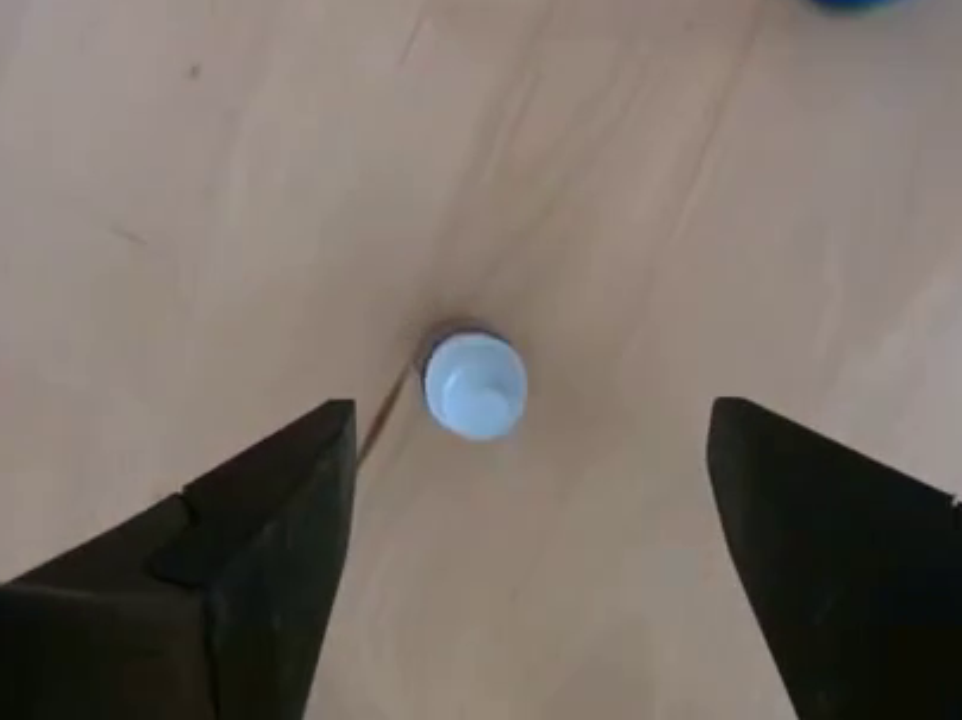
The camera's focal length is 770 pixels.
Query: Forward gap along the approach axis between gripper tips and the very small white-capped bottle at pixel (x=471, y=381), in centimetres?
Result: 2.1
